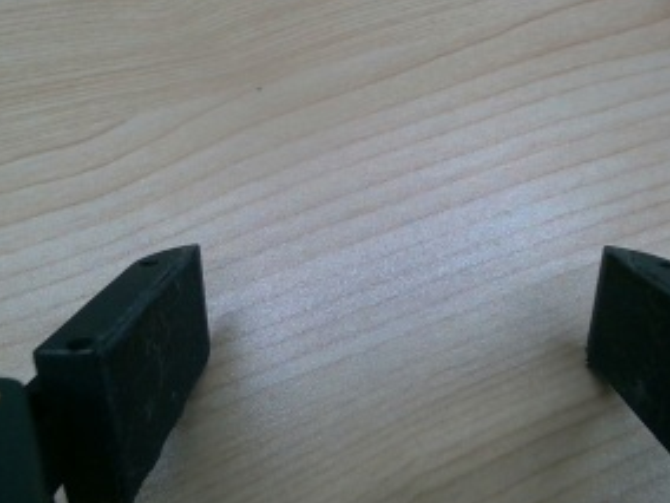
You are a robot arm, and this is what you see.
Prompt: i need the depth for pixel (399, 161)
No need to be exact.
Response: 13 cm

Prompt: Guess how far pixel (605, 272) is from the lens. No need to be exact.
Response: 8 cm

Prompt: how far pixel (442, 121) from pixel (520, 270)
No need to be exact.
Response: 4 cm

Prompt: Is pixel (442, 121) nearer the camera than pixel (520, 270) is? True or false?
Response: False

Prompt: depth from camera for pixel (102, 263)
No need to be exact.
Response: 11 cm

